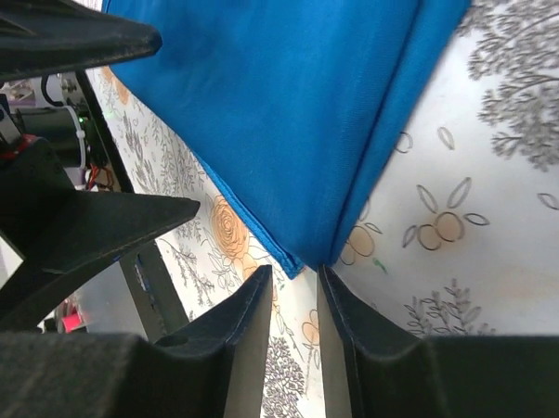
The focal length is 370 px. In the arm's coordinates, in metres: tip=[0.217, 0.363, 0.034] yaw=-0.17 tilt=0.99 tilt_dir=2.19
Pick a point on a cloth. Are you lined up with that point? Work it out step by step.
Cloth: pixel (290, 96)
Spot straight below the gripper: (308, 268)
Offset right in the picture ~ -0.010 m
Offset up in the picture ~ 0.070 m
Picture right, in the arm's axes = (cos(yaw), sin(yaw)) = (cos(-0.17), sin(-0.17)) = (0.986, -0.169)
Picture up, in the arm's axes = (-sin(yaw), cos(yaw)) = (0.169, 0.986)
Move = offset right * picture right + offset up * picture up = -0.010 * (0.986, -0.169) + 0.070 * (0.169, 0.986) = (0.002, 0.071) m
Target = tip + move = (0.217, 0.363) + (0.002, 0.071) = (0.219, 0.434) m
Length of the move = sqrt(0.002**2 + 0.071**2) = 0.071 m
Lined up (within 0.02 m)? 0.071 >= 0.02, so no
